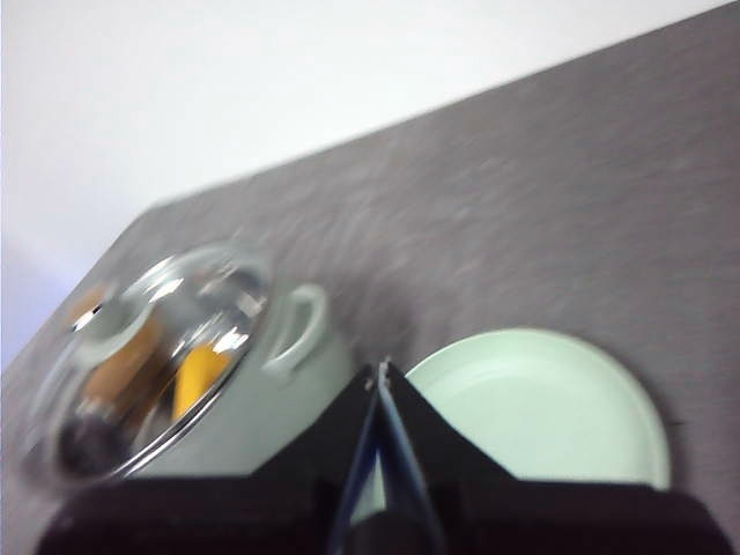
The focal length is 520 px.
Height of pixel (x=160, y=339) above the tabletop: 10.4 centimetres
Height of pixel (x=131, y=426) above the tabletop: 8.0 centimetres
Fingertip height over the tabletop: 23.2 centimetres
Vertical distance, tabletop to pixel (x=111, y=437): 9.1 centimetres
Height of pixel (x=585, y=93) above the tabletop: 0.0 centimetres
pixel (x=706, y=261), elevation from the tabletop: 0.0 centimetres
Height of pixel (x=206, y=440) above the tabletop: 12.1 centimetres
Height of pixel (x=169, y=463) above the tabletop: 12.9 centimetres
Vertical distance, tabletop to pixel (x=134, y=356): 11.3 centimetres
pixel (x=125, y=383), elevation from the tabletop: 10.5 centimetres
